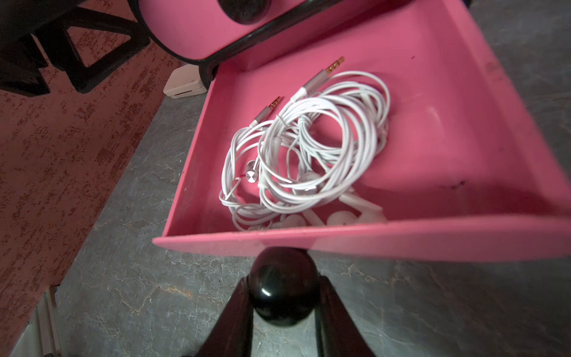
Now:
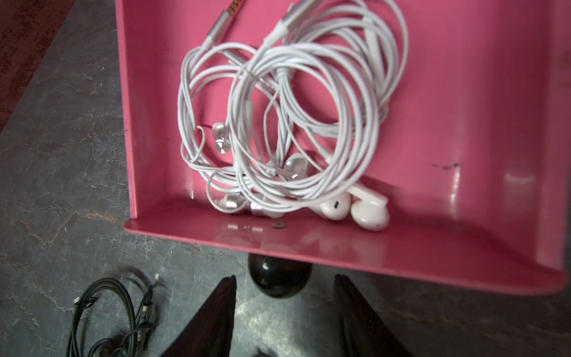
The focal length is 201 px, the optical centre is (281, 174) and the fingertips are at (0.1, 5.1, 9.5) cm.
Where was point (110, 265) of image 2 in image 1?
[188, 341]
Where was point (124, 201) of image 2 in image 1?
[198, 279]
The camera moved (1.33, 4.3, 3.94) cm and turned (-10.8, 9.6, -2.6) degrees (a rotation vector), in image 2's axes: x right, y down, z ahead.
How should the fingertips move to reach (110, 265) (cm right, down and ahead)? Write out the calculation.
In image 1: (188, 341)
Lens distortion: small
Without the rotation = (188, 341) rotated by (10.8, -9.6, 2.6) degrees = (152, 292)
Shift in x = 152 - 110 = 42 px
Pixels from centre = 152 - 281 = -129 px
Depth = (focal length * move right - pixels from centre * move ahead) / shift = (201 * 1.33 - (-129) * 3.94) / 42 = (267.33 - (-508.26)) / 42 = 775.59 / 42 = 18.5 cm
Right of the camera ≈ -15.7 cm
Down from the camera ≈ 7.9 cm
Offset = (right, down, depth) - fingertips = (-15.7, 7.9, 18.5) - (0.1, 5.1, 9.5) = (-15.8, 2.8, 9.0) cm
Would closing now pinch that exact spot? no
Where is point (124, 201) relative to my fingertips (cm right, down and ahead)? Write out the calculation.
In image 1: (198, 279)
Lens distortion: small
Without the rotation = (198, 279) rotated by (10.8, -9.6, 2.6) degrees = (160, 237)
Shift in x = 160 - 124 = 36 px
Pixels from centre = 160 - 281 = -121 px
Depth = (focal length * move right - pixels from centre * move ahead) / shift = (201 * 1.33 - (-121) * 3.94) / 36 = (267.33 - (-476.74)) / 36 = 744.07 / 36 = 20.7 cm
Right of the camera ≈ -16.2 cm
Down from the camera ≈ 2.6 cm
Offset = (right, down, depth) - fingertips = (-16.2, 2.6, 20.7) - (0.1, 5.1, 9.5) = (-16.3, -2.5, 11.2) cm
Would closing now pinch that exact spot? no
